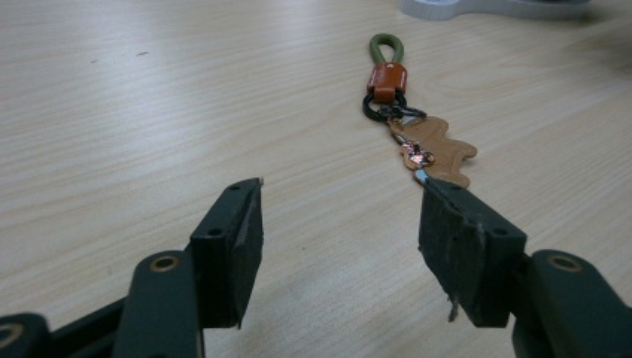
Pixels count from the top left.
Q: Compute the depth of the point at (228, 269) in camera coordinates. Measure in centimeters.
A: Close to 6.8 centimeters.
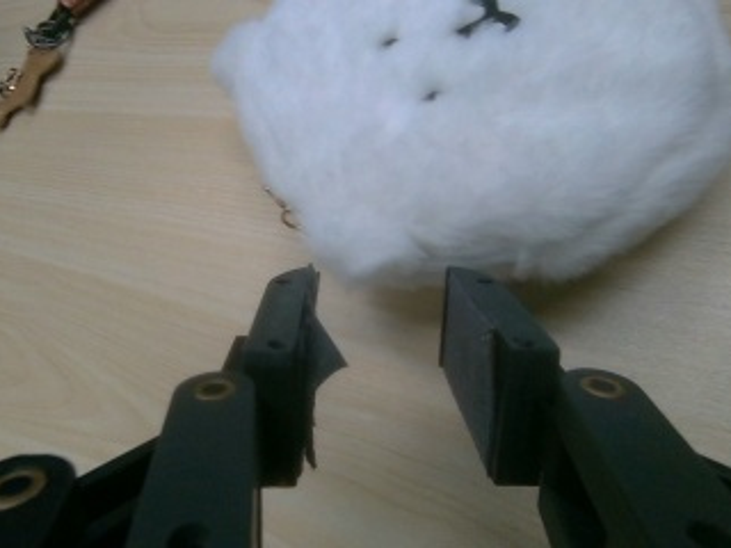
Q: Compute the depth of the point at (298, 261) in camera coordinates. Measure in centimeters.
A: Close to 16.9 centimeters.
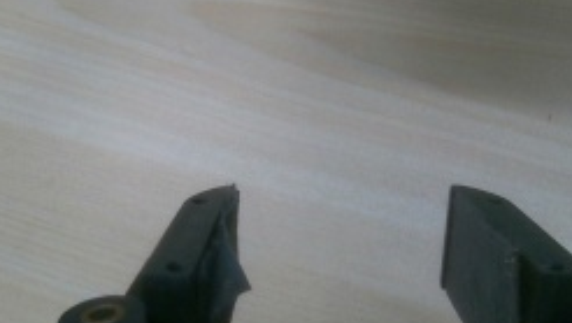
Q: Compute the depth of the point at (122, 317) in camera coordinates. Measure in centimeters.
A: Close to 6.5 centimeters.
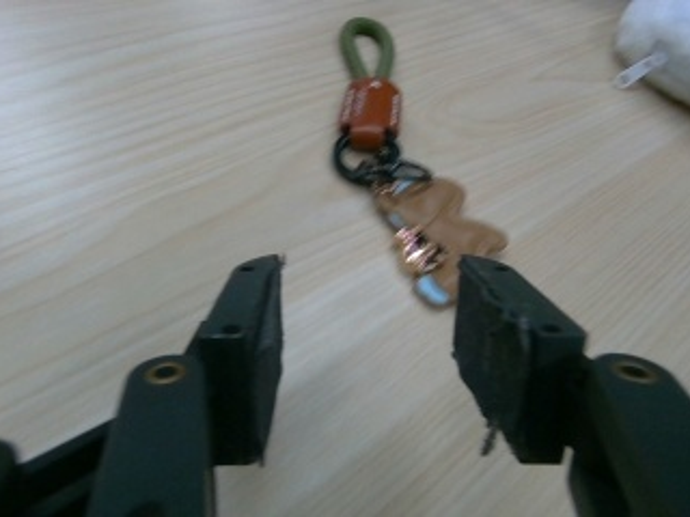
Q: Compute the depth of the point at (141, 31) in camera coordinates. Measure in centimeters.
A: Close to 21.8 centimeters.
